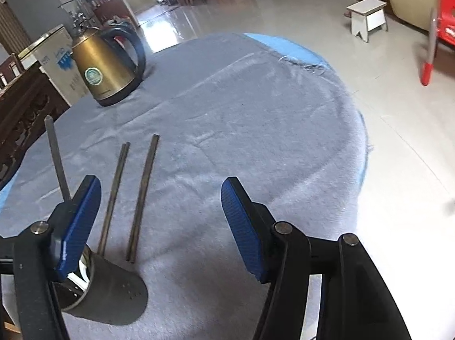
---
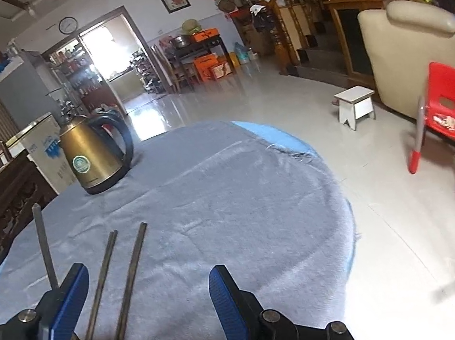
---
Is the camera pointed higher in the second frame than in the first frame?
Yes.
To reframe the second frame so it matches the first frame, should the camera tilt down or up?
Down.
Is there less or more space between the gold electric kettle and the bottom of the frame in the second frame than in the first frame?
Less.
